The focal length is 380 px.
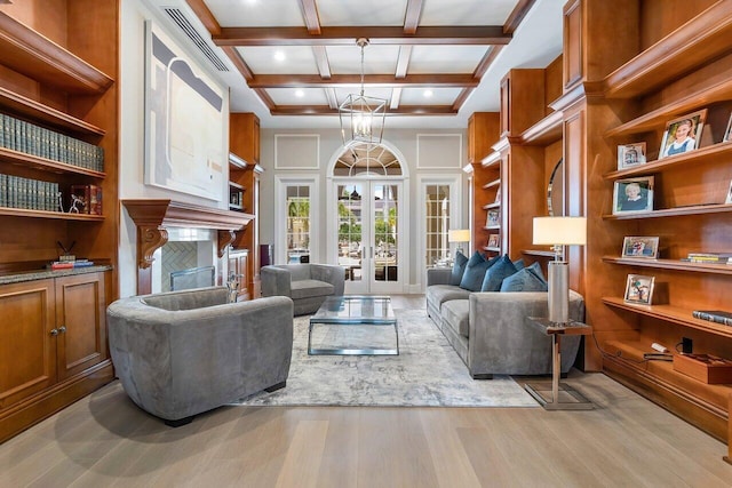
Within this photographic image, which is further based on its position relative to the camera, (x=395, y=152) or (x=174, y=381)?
(x=395, y=152)

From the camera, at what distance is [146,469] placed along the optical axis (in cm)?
192

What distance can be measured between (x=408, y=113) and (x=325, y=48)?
240cm

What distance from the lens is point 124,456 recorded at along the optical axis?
6.65 feet

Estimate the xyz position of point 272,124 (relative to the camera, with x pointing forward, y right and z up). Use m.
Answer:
(7.18, -1.75, 2.26)

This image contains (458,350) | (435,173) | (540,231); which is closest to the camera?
(540,231)

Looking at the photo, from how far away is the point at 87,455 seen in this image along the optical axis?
2045 millimetres

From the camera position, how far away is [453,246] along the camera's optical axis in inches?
294

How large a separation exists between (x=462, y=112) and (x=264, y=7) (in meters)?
3.85

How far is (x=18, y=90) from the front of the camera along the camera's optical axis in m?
2.70

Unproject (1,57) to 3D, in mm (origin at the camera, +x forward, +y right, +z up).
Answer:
(2496, -2378, 1217)

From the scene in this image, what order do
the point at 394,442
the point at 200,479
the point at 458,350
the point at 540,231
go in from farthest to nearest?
1. the point at 458,350
2. the point at 540,231
3. the point at 394,442
4. the point at 200,479

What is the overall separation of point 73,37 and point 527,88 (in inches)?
191

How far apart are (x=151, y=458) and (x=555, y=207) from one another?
4.75 meters

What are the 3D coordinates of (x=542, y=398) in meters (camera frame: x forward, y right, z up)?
(2.71, 1.25, -1.09)

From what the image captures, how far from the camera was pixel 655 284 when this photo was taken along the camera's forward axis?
2.95m

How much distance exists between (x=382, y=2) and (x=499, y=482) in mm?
4054

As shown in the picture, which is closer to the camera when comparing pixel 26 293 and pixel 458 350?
pixel 26 293

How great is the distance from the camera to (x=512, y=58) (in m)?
4.60

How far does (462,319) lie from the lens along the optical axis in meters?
3.31

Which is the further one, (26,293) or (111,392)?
(111,392)

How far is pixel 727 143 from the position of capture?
7.02ft

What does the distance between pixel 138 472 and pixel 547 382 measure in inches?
111
